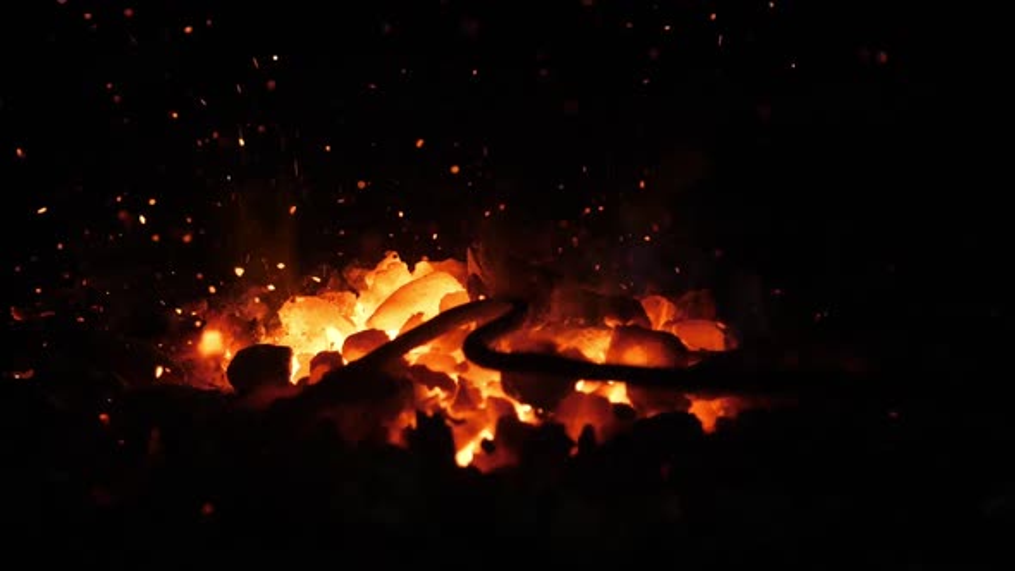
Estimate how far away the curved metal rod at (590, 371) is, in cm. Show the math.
Endpoints: (382, 345), (869, 380)
Real size ≈ 28.5 cm
Size in pixels = √((869 − 382)² + (380 − 345)²) = 488 px
Focal length ≈ 1400 px
Distance from the camera = focal length × real size ÷ size in pixels = 1400 × 28.5 ÷ 488 = 81.8 cm
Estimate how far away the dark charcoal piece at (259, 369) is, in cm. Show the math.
Endpoints: (226, 369), (291, 369)
Real size ≈ 4.2 cm
Size in pixels = 291 − 226 = 65 px
Distance from the camera = focal length × real size ÷ size in pixels = 1400 × 4.2 ÷ 65 = 90.5 cm
